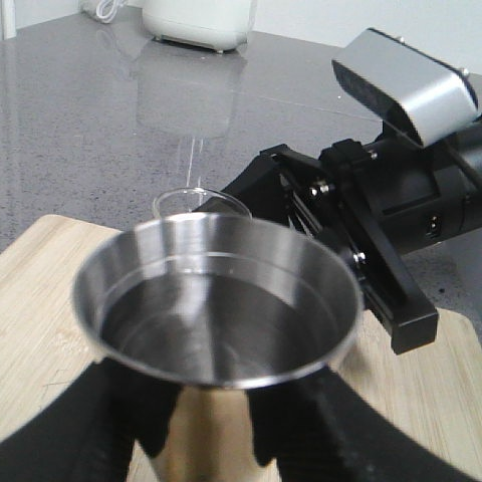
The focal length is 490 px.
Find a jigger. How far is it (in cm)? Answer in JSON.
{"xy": [210, 310], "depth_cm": 11.1}
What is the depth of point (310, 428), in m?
0.083
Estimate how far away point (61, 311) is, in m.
0.258
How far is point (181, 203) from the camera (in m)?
0.400
